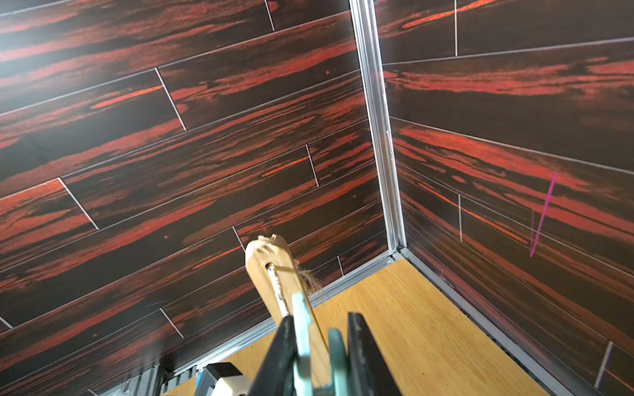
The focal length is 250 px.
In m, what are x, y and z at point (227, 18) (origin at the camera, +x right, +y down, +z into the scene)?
(-0.169, -0.317, 0.456)

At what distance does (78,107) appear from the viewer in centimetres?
42.9

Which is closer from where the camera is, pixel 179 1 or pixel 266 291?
pixel 266 291

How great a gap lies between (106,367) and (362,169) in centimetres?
79.9

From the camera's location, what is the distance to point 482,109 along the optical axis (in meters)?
0.37

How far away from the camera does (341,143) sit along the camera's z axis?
0.64 meters

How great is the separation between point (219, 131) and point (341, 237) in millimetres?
435

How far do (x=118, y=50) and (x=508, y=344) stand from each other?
0.89 meters

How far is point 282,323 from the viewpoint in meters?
0.09

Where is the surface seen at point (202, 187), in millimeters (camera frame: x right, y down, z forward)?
(-255, -24, 554)

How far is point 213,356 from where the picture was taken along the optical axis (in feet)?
2.29

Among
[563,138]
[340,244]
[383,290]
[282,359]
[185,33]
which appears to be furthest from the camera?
[340,244]

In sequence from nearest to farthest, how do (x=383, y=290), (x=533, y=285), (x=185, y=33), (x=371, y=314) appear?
(x=533, y=285)
(x=185, y=33)
(x=371, y=314)
(x=383, y=290)

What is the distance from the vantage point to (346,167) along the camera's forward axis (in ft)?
2.19

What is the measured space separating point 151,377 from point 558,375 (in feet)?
2.86

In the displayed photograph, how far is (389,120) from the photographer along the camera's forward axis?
0.61 meters

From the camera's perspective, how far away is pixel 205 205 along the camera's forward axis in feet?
1.87

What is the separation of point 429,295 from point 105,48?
0.81m

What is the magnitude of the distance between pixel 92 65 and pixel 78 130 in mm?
112

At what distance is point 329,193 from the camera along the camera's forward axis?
67.9 cm

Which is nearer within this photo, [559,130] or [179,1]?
[559,130]

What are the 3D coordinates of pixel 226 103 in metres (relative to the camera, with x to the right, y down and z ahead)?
(-0.188, -0.184, 0.508)

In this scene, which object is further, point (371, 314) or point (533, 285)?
point (371, 314)
